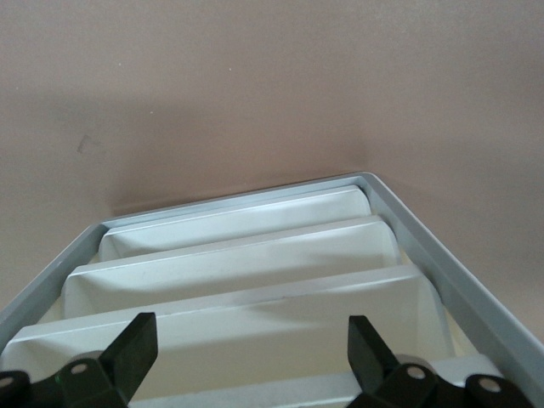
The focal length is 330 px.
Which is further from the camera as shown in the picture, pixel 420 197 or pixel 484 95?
pixel 420 197

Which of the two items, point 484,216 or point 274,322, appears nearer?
point 274,322

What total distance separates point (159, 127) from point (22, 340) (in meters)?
0.191

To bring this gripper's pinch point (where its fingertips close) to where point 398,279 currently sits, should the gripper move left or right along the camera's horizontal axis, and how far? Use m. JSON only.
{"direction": "right", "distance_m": 0.081}

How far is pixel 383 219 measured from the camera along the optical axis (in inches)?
10.59

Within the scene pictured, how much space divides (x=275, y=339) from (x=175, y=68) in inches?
9.10

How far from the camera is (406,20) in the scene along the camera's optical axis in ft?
0.872

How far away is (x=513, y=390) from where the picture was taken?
0.094 metres

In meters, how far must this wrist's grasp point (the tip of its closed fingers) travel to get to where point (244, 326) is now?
0.031

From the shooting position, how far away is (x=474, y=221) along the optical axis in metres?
0.346

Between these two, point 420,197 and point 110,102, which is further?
point 420,197

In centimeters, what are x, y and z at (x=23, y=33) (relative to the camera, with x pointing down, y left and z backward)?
(-14.2, 20.5, -26.8)

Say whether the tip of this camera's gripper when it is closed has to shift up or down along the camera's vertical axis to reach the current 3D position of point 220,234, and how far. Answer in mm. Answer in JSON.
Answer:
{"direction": "up", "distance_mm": 36}

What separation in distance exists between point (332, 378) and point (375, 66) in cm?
24.7

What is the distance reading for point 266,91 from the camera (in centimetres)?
28.9

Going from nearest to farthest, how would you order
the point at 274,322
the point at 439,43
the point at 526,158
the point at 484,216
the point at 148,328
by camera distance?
the point at 148,328
the point at 274,322
the point at 439,43
the point at 526,158
the point at 484,216

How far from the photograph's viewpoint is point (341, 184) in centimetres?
31.6

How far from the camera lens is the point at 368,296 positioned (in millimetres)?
190

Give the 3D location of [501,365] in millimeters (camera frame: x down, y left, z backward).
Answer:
(67, -96, -138)

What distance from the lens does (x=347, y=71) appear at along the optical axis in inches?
11.11

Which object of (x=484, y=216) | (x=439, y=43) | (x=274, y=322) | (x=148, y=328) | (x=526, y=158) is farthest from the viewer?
(x=484, y=216)

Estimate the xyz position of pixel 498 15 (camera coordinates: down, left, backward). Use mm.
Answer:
(-155, -181, -265)

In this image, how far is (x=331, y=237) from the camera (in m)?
0.249

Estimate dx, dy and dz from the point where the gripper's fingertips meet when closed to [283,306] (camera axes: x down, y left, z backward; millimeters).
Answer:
(-5, -15, -27)

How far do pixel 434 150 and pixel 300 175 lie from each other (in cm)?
13.0

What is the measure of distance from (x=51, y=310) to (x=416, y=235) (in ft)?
0.864

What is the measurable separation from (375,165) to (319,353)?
18.9 cm
